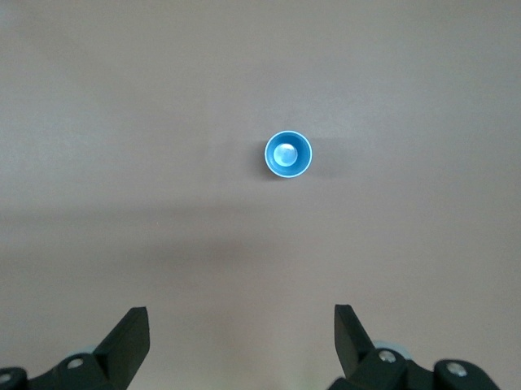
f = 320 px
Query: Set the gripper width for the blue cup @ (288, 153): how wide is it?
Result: 8.6 cm
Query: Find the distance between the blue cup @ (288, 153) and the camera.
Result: 61.8 cm
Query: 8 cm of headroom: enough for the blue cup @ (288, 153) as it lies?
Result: yes
